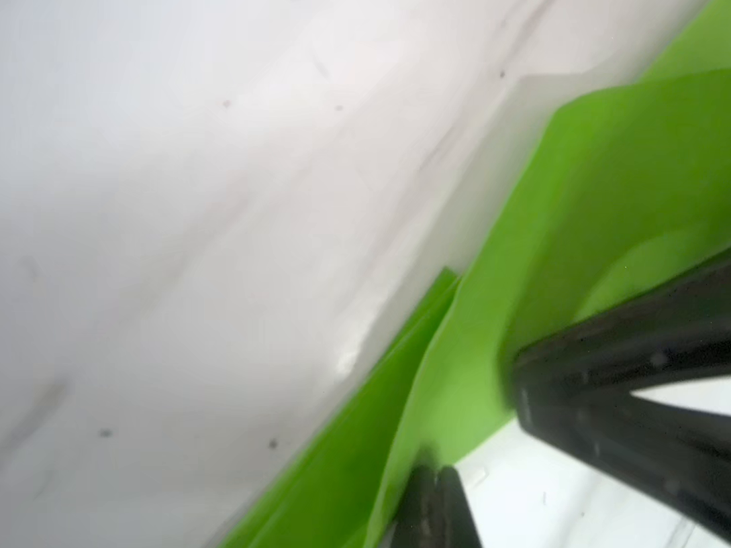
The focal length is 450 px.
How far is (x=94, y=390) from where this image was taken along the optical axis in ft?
0.251

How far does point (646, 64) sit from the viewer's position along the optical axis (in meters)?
0.098

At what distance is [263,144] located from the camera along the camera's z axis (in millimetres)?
75

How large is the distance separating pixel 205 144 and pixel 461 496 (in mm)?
72

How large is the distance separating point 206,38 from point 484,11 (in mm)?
50

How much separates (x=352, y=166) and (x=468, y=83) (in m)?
0.028

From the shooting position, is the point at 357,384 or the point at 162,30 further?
the point at 357,384

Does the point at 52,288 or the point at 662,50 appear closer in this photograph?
the point at 52,288

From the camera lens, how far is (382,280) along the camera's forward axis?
88mm

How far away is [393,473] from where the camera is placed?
0.096m

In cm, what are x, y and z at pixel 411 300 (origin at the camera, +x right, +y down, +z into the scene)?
(1.0, 0.5, 9.1)

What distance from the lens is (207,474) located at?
3.34 inches

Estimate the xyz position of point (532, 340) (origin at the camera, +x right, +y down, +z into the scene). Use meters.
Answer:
(0.039, 0.014, 0.101)

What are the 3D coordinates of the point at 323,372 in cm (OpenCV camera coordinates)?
(-0.7, 1.7, 8.8)

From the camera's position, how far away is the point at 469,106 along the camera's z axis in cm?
8.5

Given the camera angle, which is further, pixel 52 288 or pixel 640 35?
pixel 640 35

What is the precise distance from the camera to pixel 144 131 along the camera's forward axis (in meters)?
0.071

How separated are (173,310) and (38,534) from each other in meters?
0.036

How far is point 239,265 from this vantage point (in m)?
0.079

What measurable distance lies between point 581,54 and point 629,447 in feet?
0.257

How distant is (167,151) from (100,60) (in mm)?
14
